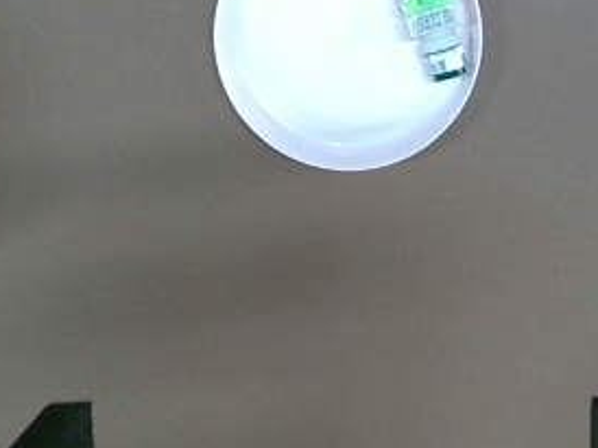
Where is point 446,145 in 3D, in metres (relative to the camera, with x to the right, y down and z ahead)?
(0.105, -0.056, 0.595)

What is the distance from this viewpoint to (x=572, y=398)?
63.3 centimetres

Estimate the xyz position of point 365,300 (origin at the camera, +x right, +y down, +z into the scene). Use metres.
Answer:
(0.050, 0.055, 0.633)

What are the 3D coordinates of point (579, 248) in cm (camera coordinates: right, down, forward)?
(20.3, 1.8, 60.2)

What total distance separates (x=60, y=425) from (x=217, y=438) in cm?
54.7

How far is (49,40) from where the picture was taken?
0.613 meters

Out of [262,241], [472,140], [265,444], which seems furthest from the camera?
[265,444]

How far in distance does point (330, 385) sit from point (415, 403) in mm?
65

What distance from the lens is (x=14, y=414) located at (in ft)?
2.278

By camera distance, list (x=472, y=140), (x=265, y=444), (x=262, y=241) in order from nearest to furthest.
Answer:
(x=472, y=140) → (x=262, y=241) → (x=265, y=444)

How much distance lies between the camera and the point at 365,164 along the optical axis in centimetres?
59.0

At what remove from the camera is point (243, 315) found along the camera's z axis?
649 millimetres

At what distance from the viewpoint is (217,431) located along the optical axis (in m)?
0.676

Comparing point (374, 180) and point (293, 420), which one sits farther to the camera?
point (293, 420)

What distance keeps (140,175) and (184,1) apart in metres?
0.131

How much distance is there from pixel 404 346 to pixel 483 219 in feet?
0.368

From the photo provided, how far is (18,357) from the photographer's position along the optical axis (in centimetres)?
68.1

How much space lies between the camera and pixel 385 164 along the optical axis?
0.603m

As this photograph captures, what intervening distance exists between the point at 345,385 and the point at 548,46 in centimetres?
29.1

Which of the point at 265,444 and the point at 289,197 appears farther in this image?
the point at 265,444

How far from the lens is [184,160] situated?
624 millimetres

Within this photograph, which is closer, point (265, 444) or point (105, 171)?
point (105, 171)
